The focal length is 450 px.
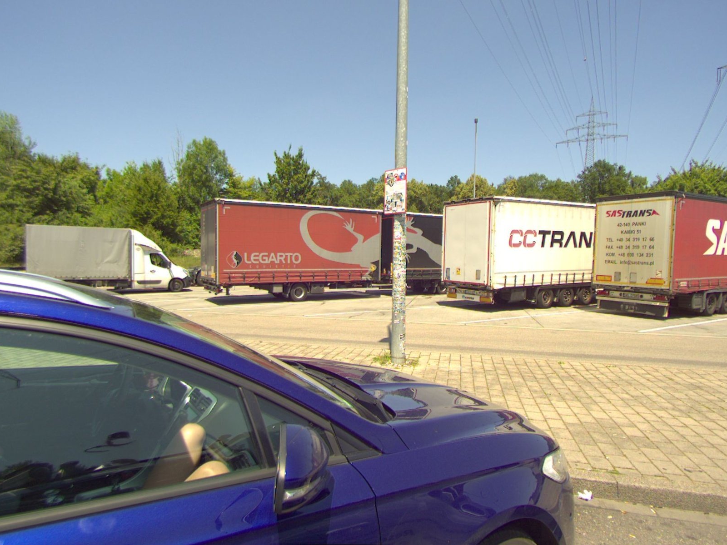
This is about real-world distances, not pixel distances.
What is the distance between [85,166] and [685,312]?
54.5 meters

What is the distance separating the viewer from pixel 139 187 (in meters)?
36.1

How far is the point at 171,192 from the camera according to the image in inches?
1559

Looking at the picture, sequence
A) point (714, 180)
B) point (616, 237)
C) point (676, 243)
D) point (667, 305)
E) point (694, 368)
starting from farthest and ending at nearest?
point (714, 180)
point (667, 305)
point (616, 237)
point (676, 243)
point (694, 368)

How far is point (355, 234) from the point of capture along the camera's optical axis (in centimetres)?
2051

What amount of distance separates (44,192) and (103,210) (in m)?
4.42

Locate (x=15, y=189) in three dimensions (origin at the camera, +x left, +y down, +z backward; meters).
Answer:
(28.57, -6.56, -35.30)

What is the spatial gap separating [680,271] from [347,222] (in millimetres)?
12385

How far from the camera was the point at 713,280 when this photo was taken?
16.6 metres

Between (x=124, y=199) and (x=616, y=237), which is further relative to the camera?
(x=124, y=199)

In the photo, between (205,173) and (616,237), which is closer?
(616,237)

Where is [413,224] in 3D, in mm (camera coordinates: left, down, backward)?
(-2399, -2265, -22197)

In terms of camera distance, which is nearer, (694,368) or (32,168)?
(694,368)

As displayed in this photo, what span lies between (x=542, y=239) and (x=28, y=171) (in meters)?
37.7

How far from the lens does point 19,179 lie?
3464cm

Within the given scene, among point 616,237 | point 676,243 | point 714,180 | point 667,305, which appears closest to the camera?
point 676,243

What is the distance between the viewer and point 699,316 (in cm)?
1507

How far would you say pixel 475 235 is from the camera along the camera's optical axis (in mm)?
16498

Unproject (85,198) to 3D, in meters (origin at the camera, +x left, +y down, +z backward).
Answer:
(26.95, -6.85, -41.93)

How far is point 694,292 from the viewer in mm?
15954

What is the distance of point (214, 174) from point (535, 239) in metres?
31.7

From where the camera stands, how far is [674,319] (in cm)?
1437

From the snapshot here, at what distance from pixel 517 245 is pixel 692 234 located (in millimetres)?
5511
